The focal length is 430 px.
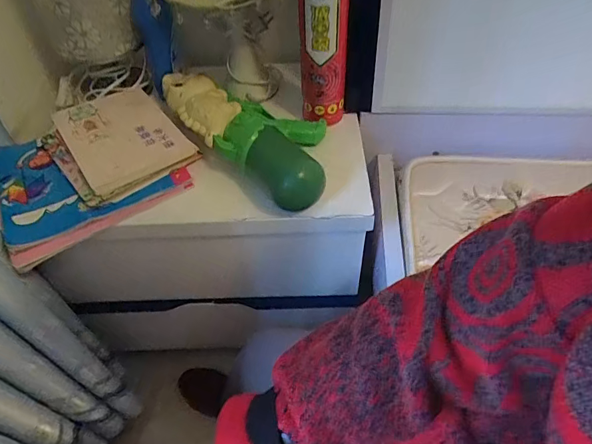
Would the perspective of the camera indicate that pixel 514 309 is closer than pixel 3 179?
Yes

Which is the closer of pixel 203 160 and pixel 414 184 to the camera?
pixel 203 160

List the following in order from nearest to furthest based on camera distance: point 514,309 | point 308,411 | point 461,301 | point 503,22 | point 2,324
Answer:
point 514,309, point 461,301, point 308,411, point 503,22, point 2,324

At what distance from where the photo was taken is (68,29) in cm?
60.7

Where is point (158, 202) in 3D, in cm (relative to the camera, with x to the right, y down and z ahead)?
(-18.7, -2.7, 58.5)

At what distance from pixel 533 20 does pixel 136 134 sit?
50.8 cm

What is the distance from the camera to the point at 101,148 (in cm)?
59.1

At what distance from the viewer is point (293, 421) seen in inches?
11.68

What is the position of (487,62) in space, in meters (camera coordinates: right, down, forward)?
(0.229, -0.190, 0.513)

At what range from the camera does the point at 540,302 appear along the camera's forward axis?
0.713 ft

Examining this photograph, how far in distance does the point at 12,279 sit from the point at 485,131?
698mm

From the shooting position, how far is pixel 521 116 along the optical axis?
674 millimetres

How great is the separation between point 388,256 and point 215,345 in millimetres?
425

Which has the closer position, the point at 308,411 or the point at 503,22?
the point at 308,411

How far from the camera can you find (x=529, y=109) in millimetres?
656

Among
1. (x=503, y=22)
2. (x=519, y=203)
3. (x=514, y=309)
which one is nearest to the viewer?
(x=514, y=309)

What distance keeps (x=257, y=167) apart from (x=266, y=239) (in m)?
0.104

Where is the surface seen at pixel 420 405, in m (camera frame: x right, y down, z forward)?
(0.080, 0.118, 0.276)

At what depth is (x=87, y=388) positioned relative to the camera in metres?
0.657

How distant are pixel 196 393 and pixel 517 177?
0.706m

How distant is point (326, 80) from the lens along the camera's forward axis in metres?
0.608

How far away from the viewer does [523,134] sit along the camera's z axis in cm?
71.9

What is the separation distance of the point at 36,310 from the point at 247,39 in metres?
0.475
